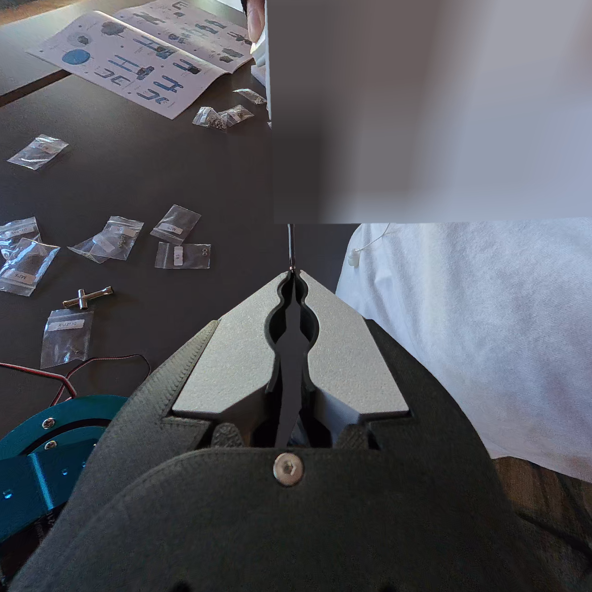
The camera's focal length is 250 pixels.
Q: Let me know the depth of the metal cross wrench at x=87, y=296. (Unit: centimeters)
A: 27.1
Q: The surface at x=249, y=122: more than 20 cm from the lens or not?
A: Yes
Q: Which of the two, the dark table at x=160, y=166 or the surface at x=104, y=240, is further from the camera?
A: dark table at x=160, y=166
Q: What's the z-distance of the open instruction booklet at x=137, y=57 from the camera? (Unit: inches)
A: 18.7
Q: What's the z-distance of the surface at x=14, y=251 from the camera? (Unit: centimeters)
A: 28.0
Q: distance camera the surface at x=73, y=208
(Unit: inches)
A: 12.7
